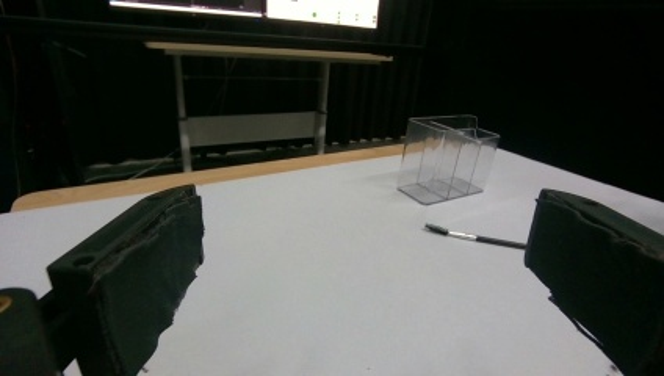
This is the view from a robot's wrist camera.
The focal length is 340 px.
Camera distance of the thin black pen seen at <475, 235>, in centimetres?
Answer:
37.6 cm
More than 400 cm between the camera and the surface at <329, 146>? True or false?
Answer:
false
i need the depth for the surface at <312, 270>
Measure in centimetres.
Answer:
30.1 cm
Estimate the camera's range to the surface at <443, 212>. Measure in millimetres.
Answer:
430 mm
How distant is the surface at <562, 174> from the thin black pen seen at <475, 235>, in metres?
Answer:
0.352 m
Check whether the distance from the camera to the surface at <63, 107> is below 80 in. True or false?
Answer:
true
